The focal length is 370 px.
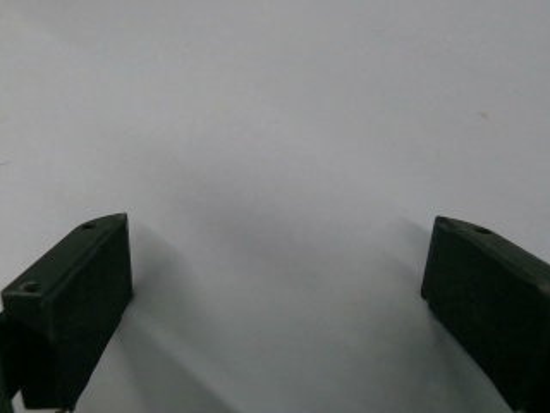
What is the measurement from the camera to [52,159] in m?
0.117

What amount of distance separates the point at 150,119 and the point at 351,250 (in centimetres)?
8.0

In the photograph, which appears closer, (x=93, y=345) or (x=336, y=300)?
(x=93, y=345)

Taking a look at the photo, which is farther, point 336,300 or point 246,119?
point 246,119

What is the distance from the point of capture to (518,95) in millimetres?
145

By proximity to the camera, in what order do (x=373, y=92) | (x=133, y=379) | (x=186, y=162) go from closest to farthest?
(x=133, y=379)
(x=186, y=162)
(x=373, y=92)

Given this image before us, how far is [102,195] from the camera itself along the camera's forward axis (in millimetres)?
112

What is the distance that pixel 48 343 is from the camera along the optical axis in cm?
5.5

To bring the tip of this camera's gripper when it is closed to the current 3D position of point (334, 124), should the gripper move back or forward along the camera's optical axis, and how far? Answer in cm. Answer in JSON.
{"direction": "forward", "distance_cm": 2.0}

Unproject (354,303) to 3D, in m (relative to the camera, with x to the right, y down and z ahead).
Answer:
(0.021, 0.026, 0.103)

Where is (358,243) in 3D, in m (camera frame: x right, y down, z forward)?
(0.024, 0.011, 0.111)

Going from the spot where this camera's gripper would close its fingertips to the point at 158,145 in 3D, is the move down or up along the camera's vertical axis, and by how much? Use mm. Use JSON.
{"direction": "up", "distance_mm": 27}

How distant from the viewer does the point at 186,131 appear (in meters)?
0.126

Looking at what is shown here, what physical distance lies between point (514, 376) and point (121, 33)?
0.166m

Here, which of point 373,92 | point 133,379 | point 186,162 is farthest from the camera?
point 373,92

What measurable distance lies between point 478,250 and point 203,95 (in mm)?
101

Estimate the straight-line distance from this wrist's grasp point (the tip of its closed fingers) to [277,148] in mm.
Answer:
29

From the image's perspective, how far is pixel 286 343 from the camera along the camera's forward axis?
0.316 ft

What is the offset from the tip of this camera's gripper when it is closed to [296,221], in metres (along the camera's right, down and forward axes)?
(0.008, -0.002, 0.000)

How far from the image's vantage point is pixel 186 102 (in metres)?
0.133

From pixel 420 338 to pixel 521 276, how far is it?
0.135ft

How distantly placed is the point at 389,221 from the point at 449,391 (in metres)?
0.046

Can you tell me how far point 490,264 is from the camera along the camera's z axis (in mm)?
72

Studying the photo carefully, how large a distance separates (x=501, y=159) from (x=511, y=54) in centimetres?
5.5

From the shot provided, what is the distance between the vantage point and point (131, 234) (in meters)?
0.107

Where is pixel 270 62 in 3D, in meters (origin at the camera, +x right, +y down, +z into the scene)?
(-0.002, -0.056, 0.145)
